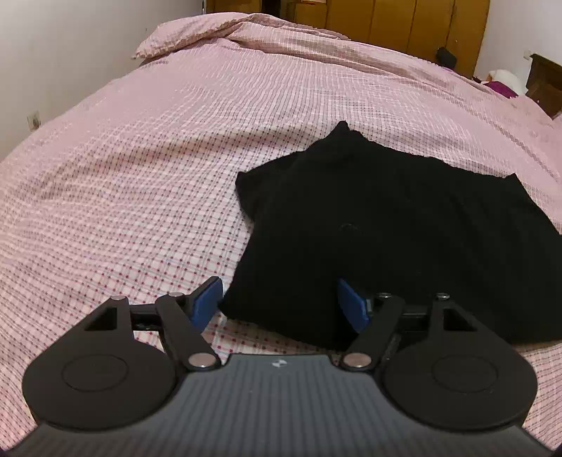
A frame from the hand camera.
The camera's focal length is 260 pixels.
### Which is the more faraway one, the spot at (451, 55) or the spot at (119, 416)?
the spot at (451, 55)

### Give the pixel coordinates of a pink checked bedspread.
(140, 175)

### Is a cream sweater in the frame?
no

